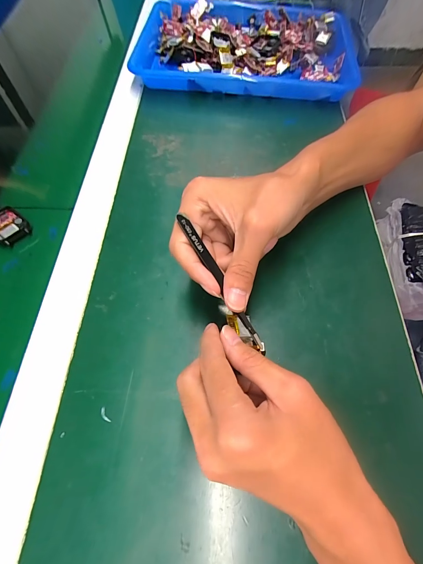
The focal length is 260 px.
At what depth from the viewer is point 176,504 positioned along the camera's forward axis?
0.160 meters

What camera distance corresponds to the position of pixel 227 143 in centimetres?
37.5

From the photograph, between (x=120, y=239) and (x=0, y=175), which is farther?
(x=0, y=175)

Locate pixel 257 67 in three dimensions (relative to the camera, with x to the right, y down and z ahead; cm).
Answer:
(7.3, -31.6, 44.9)

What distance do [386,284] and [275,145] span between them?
0.236m

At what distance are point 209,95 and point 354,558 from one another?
1.745 ft

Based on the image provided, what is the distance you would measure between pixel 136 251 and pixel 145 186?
0.095m

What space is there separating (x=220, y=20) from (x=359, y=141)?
0.374 metres

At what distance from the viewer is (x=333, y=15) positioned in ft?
1.664

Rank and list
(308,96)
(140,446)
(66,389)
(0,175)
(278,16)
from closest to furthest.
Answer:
(140,446), (66,389), (308,96), (278,16), (0,175)

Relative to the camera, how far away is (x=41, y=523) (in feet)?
0.524

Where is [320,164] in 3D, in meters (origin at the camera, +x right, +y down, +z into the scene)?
(0.095, -0.096, 0.235)

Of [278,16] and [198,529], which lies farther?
[278,16]

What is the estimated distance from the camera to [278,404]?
0.141 metres

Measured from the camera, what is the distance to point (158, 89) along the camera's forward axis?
1.446ft

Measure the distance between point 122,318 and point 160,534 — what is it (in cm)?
16.8

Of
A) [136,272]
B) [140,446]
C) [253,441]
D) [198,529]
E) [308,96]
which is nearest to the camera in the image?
[253,441]

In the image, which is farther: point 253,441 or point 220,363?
point 220,363

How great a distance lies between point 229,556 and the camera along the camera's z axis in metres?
0.142

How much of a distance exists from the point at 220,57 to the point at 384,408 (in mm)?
513

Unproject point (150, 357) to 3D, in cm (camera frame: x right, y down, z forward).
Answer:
(-5.2, 6.9, 22.0)

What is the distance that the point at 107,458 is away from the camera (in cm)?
17.9

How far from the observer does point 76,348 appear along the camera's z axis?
22.8 centimetres
